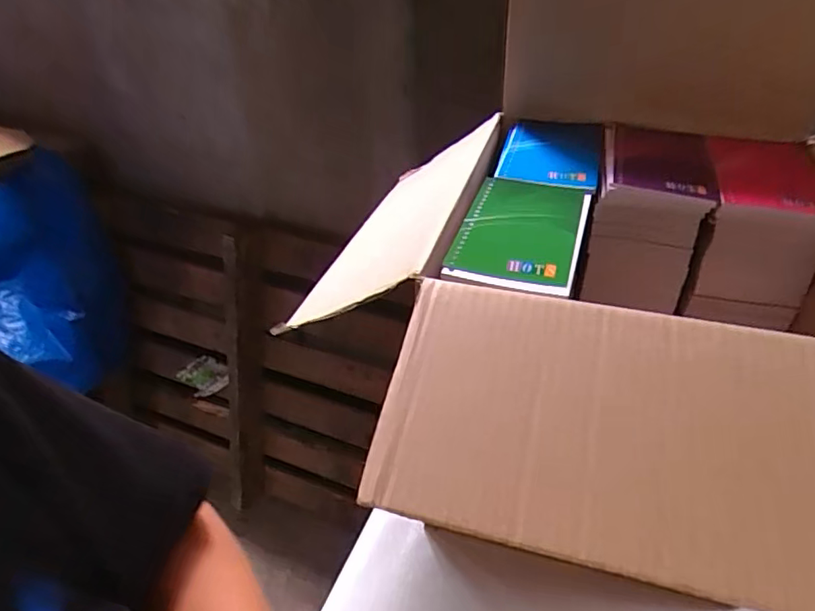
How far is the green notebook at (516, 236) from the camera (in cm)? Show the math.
Edges: (458, 229), (579, 249)
Physical size ≈ 8.7 cm
Size in the image = √((579 - 458)² + (249 - 229)²) = 123 px
Focal length ≈ 540 px
Distance = focal length × physical size / size in the image = 540 × 8.7 / 123 = 38.2 cm
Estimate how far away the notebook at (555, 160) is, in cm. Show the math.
Edges: (502, 145), (600, 158)
Physical size ≈ 8.9 cm
Size in the image = √((600 - 502)² + (158 - 145)²) = 99 px
Distance = focal length × physical size / size in the image = 540 × 8.9 / 99 = 48.5 cm
